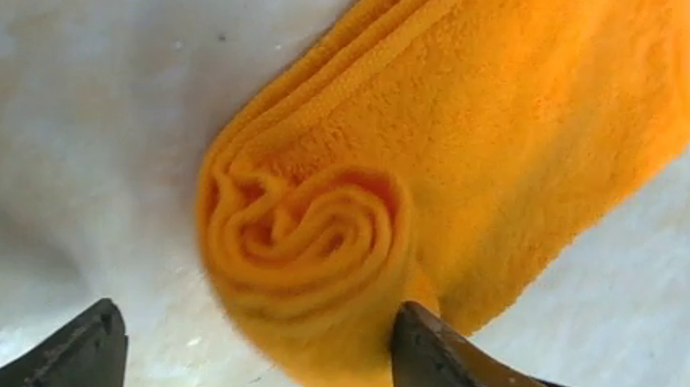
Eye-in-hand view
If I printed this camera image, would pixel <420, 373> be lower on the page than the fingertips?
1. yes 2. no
1
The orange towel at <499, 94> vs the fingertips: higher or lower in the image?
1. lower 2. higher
2
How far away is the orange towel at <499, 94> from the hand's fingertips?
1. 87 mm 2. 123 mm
1
